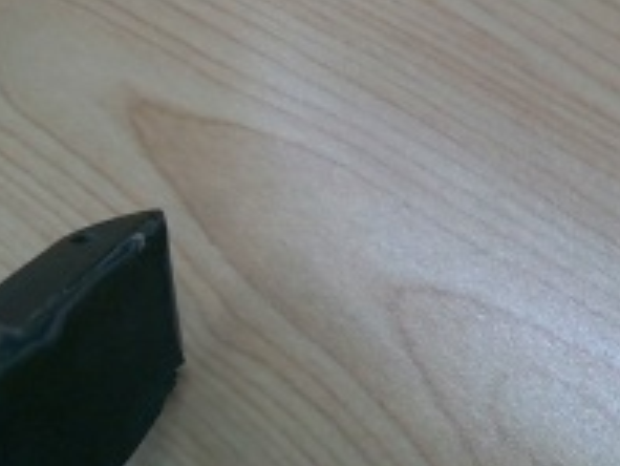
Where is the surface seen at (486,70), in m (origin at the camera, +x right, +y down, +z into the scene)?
(0.031, -0.028, 0.115)

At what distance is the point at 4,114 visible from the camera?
0.129 meters

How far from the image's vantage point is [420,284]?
4.02 inches

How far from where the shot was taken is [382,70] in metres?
0.118

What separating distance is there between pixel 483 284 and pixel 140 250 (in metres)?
0.048

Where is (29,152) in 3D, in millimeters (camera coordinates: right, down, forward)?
(-46, -14, 125)

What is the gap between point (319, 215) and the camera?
0.110m

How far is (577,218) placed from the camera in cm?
10.1

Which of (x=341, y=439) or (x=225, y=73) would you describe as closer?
(x=341, y=439)

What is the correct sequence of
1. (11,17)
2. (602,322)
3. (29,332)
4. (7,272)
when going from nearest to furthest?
(29,332) → (602,322) → (7,272) → (11,17)

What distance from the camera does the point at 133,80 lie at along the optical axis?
0.417 ft

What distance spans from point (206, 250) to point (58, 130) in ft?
0.118

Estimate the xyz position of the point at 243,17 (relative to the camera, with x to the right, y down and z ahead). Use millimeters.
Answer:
(-12, -40, 129)

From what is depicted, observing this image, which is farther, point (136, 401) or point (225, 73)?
point (225, 73)

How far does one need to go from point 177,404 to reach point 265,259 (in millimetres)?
24

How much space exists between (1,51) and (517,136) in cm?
9.4

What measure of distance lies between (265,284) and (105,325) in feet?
0.114

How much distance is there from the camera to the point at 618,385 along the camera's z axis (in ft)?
0.297

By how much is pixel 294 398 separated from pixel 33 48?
81mm

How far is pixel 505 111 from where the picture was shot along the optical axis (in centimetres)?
11.1

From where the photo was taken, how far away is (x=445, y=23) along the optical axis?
120 millimetres

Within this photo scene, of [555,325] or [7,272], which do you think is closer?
[555,325]

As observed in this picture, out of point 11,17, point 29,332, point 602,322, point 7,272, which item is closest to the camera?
point 29,332
